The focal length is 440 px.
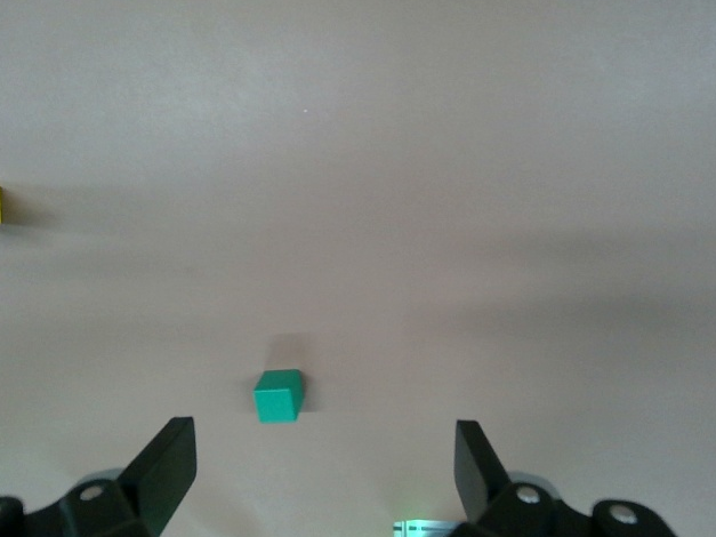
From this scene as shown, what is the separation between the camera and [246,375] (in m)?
0.60

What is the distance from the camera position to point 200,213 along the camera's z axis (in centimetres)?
54.2

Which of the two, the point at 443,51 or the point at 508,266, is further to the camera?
the point at 508,266

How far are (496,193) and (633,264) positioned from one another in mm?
187

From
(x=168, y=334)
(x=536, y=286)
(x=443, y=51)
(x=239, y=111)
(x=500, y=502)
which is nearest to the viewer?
(x=500, y=502)

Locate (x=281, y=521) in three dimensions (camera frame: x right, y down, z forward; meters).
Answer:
(-0.118, 0.388, 0.672)

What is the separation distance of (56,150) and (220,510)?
55.7 centimetres

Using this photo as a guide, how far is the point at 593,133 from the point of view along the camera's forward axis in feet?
1.58

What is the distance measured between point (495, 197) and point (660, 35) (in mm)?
227

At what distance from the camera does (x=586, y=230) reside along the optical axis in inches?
20.21

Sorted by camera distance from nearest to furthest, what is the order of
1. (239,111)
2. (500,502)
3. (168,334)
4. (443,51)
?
1. (500,502)
2. (443,51)
3. (239,111)
4. (168,334)

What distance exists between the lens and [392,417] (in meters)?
0.61

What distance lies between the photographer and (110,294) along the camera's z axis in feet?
1.92

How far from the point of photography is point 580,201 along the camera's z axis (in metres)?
0.51

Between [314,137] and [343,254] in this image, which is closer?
[314,137]

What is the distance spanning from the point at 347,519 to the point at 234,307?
36.9 cm

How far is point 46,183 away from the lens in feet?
1.79

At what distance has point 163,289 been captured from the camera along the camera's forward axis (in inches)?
22.65

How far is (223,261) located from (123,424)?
1.003 ft

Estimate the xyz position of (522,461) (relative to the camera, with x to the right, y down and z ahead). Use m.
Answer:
(0.229, 0.268, 0.609)

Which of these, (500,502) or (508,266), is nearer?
(500,502)

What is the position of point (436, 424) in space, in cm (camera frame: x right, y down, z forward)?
(10.8, 21.4, 60.4)

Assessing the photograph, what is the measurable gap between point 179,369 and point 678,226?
653 mm
